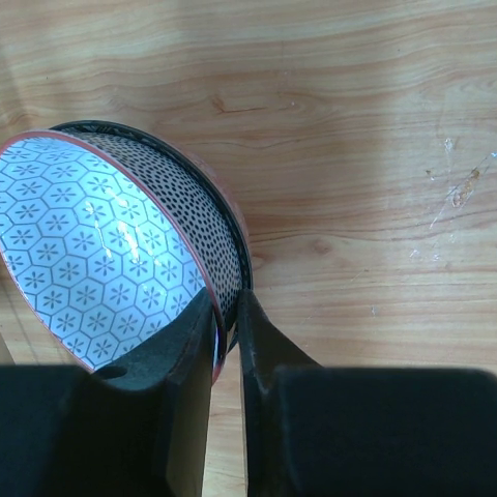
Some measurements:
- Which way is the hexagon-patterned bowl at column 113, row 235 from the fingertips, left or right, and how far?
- Left 5.5 cm
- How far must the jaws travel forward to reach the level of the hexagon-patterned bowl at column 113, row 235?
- 4.4 cm
